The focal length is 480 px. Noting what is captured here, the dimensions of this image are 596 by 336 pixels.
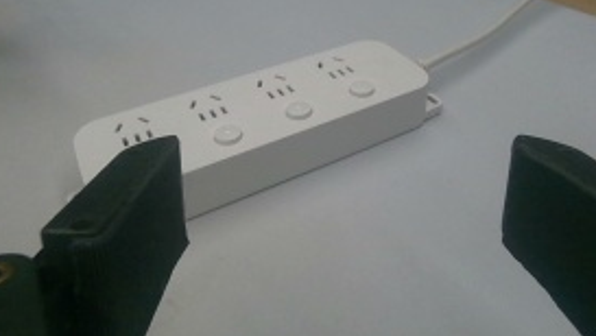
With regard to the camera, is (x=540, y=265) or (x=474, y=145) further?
(x=474, y=145)

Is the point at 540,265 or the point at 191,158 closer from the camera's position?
the point at 540,265

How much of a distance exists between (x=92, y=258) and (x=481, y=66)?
1.105ft

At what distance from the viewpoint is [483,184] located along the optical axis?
0.851 ft

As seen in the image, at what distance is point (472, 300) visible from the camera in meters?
0.21

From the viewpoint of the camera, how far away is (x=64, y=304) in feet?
0.22

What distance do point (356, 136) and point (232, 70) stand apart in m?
0.13

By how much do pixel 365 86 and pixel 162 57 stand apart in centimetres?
17.9

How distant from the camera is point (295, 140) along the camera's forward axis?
9.78 inches

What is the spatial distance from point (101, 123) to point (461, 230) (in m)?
0.20

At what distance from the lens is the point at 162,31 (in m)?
0.40

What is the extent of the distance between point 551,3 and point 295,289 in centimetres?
36.9

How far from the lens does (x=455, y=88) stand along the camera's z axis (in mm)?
327

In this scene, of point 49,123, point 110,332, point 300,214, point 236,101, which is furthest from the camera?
point 49,123

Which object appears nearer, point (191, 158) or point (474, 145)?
point (191, 158)

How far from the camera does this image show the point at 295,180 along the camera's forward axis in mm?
265

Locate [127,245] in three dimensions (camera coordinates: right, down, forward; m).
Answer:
(-0.026, 0.012, 0.073)

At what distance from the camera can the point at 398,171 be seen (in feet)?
0.88

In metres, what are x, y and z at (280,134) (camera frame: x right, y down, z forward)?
(-0.009, -0.018, 0.245)

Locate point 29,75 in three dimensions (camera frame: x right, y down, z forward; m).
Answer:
(-0.205, -0.071, 0.353)

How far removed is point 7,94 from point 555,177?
0.36 m

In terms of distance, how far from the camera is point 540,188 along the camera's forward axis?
8.7 centimetres

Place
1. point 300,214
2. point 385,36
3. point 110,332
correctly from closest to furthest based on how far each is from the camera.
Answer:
point 110,332 < point 300,214 < point 385,36
